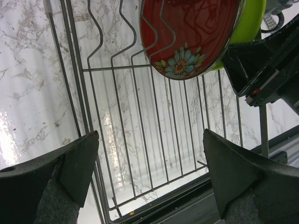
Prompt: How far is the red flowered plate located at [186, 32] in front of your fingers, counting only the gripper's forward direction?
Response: 138 millimeters

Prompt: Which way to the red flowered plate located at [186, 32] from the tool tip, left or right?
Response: Right

